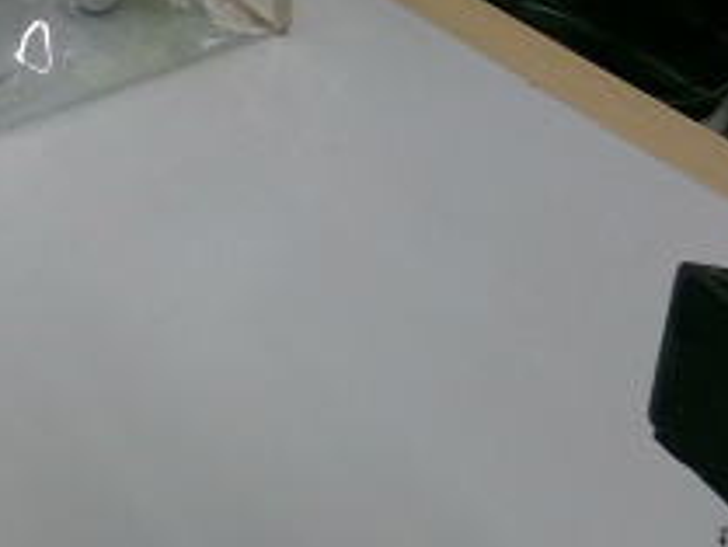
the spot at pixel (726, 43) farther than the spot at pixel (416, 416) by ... 166 cm
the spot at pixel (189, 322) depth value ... 28 cm
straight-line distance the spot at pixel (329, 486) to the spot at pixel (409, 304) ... 9 cm
